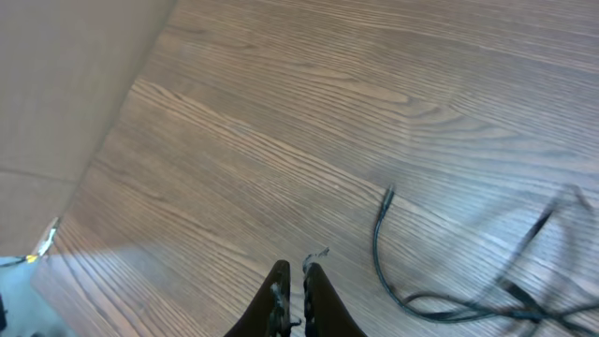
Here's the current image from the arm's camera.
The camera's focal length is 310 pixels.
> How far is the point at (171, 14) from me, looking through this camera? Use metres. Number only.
0.565
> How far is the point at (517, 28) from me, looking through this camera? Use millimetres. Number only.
366
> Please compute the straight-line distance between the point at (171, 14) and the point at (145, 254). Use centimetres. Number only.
43.3
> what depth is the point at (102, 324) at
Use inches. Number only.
18.7
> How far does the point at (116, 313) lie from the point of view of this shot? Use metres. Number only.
0.472
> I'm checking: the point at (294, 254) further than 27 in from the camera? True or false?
false
